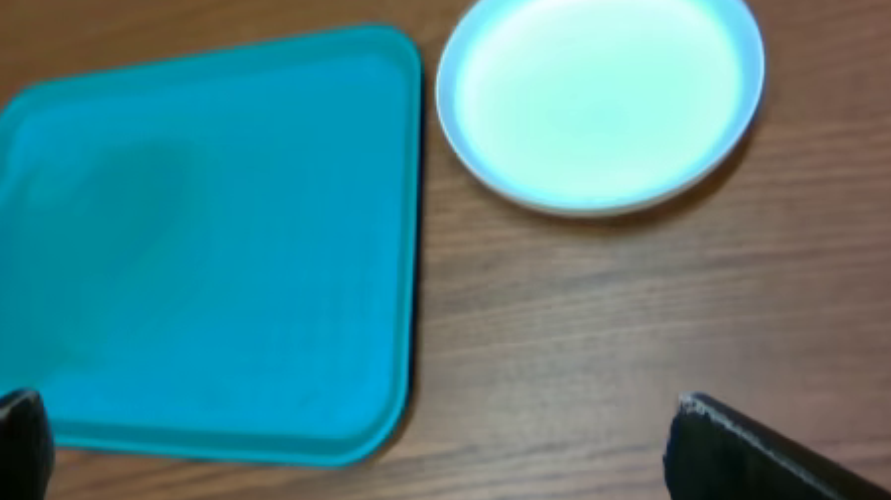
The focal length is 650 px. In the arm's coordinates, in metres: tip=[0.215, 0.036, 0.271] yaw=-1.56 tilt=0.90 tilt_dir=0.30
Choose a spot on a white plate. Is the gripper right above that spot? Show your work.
White plate: pixel (602, 74)
Going straight down, the gripper lands at: (537, 466)
Error right in the picture ≈ 0.063 m
Error up in the picture ≈ 0.227 m
Picture right, in the arm's axes = (cos(yaw), sin(yaw)) = (cos(-1.56), sin(-1.56)) = (0.011, -1.000)
Picture up, in the arm's axes = (-sin(yaw), cos(yaw)) = (1.000, 0.011)
Move = error right × picture right + error up × picture up = 0.063 × (0.011, -1.000) + 0.227 × (1.000, 0.011) = (0.228, -0.061) m
Goal = tip + move = (0.215, 0.036) + (0.228, -0.061) = (0.443, -0.025) m
Distance to move = √(0.228² + (-0.061)²) = 0.236 m
Lined up (within 0.02 m)? 0.236 ≥ 0.02, so no
